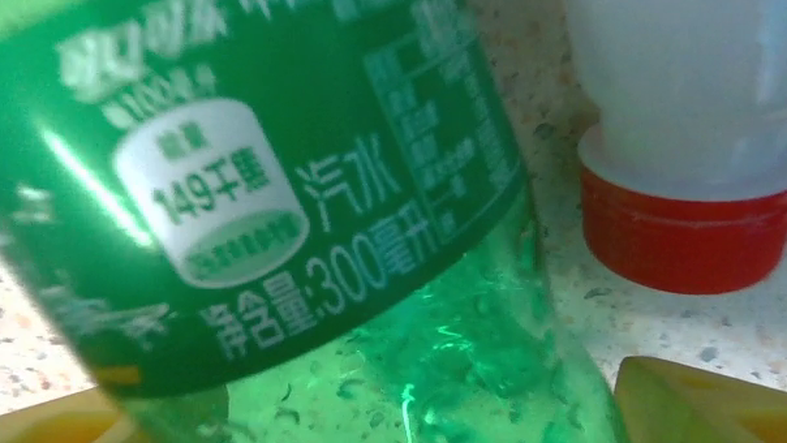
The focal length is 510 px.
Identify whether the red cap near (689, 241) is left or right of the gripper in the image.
That's right.
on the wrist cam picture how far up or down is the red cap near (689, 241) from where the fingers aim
Go 3.6 cm up.
